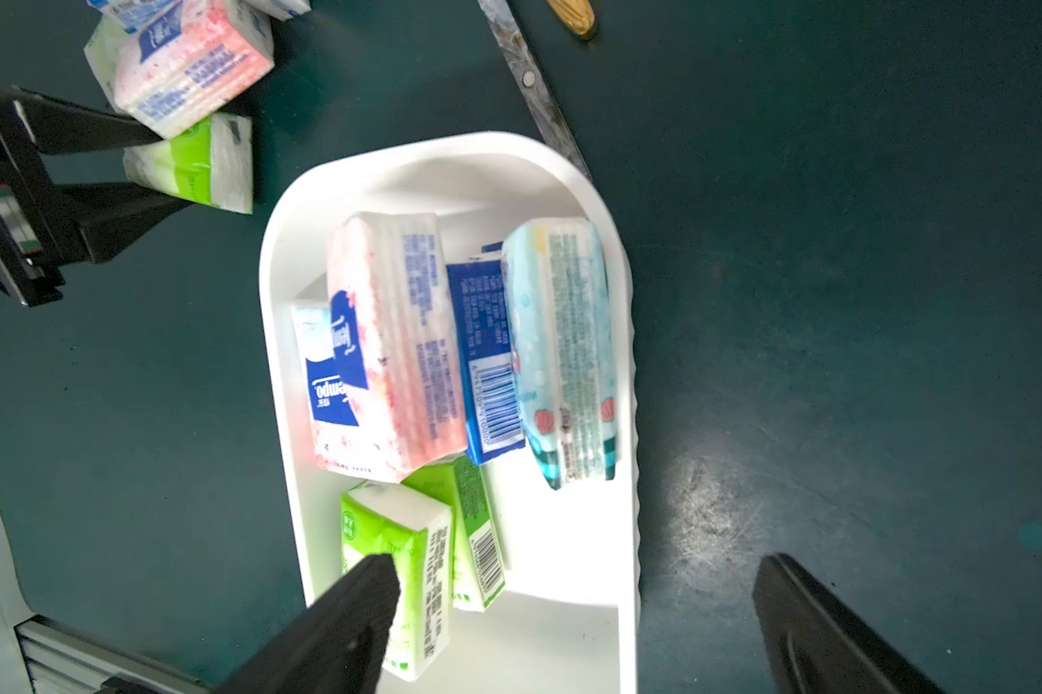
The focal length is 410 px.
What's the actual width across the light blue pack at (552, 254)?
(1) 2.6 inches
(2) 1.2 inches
2
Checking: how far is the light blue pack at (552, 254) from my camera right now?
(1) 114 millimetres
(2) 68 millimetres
1
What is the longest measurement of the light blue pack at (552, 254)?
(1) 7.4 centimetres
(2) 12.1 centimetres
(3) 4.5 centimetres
1
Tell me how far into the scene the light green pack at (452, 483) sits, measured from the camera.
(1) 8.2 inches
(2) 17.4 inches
1
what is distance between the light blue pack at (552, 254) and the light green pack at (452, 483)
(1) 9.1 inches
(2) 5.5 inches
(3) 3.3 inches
2
